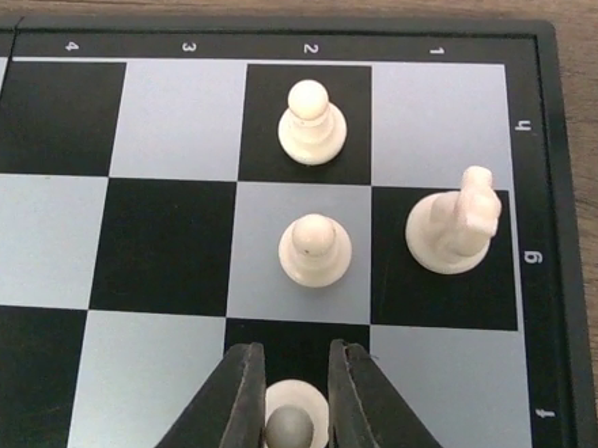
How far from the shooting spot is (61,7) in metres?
0.158

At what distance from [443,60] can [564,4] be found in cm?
5.1

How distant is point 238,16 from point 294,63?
22mm

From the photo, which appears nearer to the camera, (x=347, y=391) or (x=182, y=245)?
(x=347, y=391)

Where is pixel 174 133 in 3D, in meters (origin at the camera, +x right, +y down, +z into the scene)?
(-0.031, -0.022, 0.129)

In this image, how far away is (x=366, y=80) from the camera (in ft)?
0.430

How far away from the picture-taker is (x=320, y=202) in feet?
0.407

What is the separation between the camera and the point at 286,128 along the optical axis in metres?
0.123

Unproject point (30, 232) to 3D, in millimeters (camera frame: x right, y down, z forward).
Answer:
(-64, 2, 125)

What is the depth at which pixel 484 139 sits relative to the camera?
12.6 cm

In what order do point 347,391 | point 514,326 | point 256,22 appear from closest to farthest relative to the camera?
point 347,391 < point 514,326 < point 256,22

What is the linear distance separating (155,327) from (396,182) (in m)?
0.064

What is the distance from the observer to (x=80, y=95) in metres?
0.133

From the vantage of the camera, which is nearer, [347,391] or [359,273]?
[347,391]

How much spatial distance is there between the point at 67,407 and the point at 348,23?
0.373 feet

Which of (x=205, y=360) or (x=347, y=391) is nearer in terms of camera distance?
(x=347, y=391)

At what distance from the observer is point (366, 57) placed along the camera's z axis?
13.3 centimetres

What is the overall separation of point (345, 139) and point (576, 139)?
0.215 ft

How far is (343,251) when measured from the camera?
117 millimetres

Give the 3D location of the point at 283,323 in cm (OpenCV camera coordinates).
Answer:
(-0.3, 2.2, 11.8)

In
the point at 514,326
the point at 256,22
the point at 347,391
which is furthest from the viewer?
the point at 256,22

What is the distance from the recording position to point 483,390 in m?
0.114

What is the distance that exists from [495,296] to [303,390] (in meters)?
0.046
